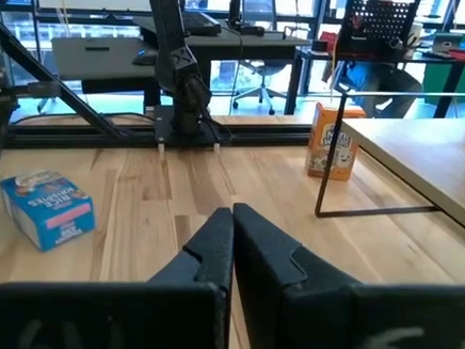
the blue box at [49, 206] measured width: 8.9 cm
closer: the orange box at [326, 113] or the blue box at [49, 206]: the blue box
